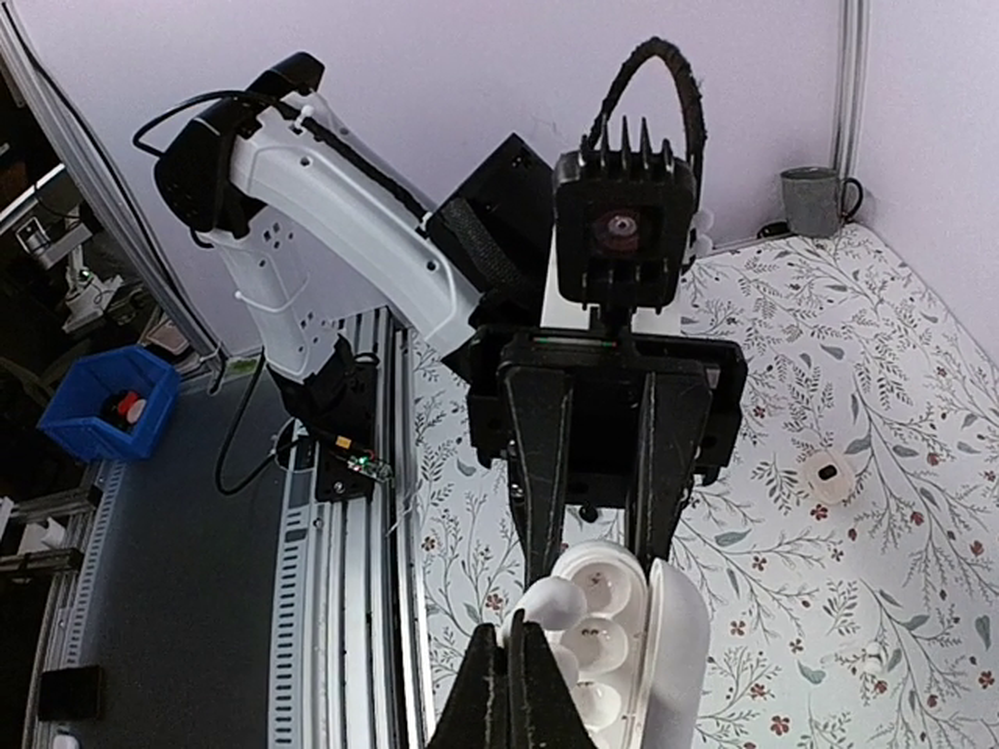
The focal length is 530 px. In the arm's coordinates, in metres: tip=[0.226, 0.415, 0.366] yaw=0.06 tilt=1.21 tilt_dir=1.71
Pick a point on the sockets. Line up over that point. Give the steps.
Sockets: at (598, 637)
Going straight down, the gripper lands at: (606, 741)
Gap right in the image ~ 0.016 m
Gap up in the image ~ 0.006 m
Image right, in the arm's axes = (cos(yaw), sin(yaw)) = (cos(0.06), sin(0.06)) = (0.998, 0.060)
Image up, in the arm's axes = (-sin(yaw), cos(yaw)) = (-0.060, 0.998)
Move = gap right * image right + gap up * image up = 0.016 * (0.998, 0.060) + 0.006 * (-0.060, 0.998) = (0.016, 0.007) m
Target = tip + move = (0.226, 0.415) + (0.016, 0.007) = (0.242, 0.422) m
Length of the move = sqrt(0.016**2 + 0.007**2) = 0.017 m
Lined up before the move (within 0.02 m)? 0.017 < 0.02, so yes
